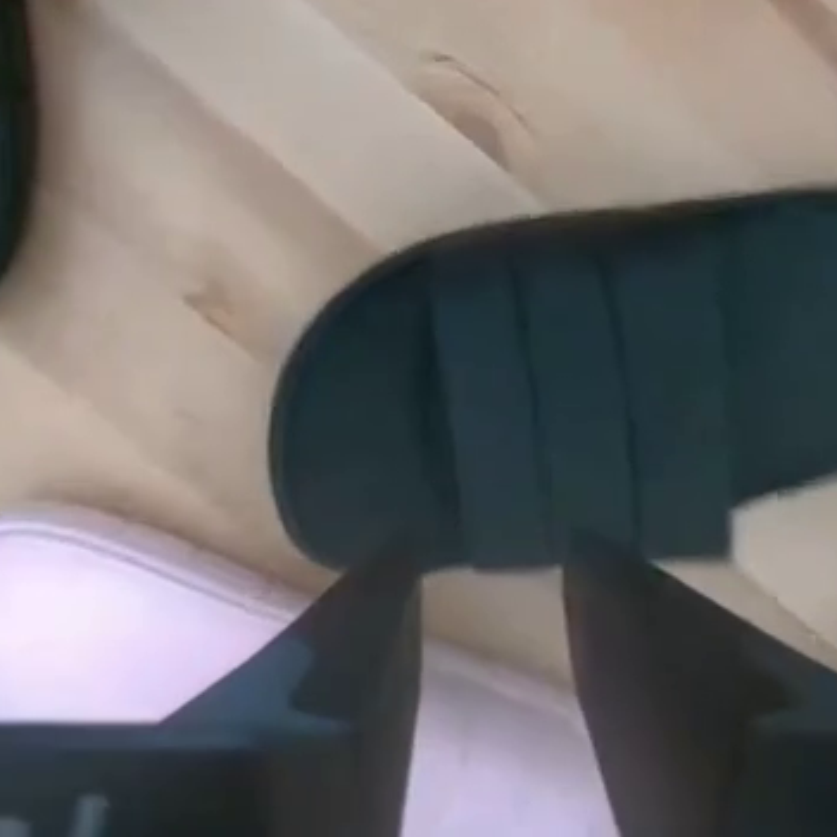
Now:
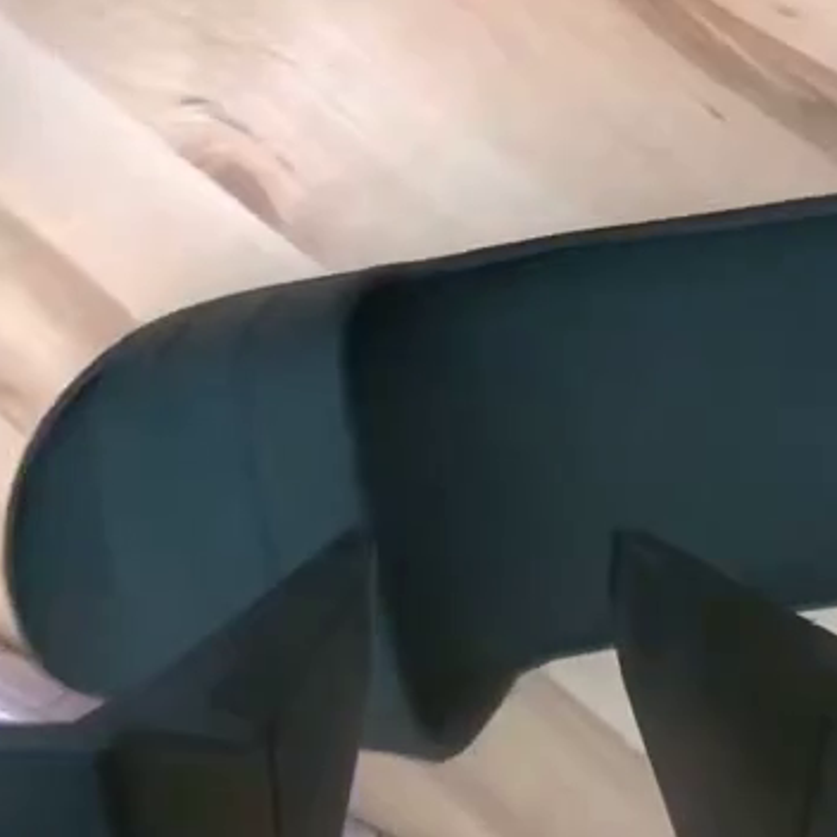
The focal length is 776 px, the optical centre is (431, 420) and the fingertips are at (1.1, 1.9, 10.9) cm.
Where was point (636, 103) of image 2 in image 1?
[796, 98]
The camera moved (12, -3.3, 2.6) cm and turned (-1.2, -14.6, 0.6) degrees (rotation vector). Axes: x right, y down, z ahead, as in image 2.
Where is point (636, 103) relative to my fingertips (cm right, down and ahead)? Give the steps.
Match in image 1: (796, 98)
Lens distortion: small
Corrected for the turn = (796, 98) rotated by (1.2, 14.6, -0.6) degrees = (1079, 13)
Parallax in x = 1079 - 636 = 443 px
Pixels from centre = 1079 - 431 = 648 px
Depth = (focal length · move right - pixels from centre · move ahead) / parallax = (776 · 12 - 648 · 2.6) / 443 = (9312 - 1684.8) / 443 = 7627.2 / 443 = 17.2 cm
Right of the camera = (x - centre x) · depth / focal length = (636 - 431) · 17.2 / 776 = 4.5 cm
Down from the camera = (y - centre y) · depth / focal length = (103 - 420) · 17.2 / 776 = -7.0 cm
Offset = (right, down, depth) - fingertips = (4.5, -7.0, 17.2) - (1.1, 1.9, 10.9) = (3.4, -8.9, 6.3) cm
Between the fingers? no
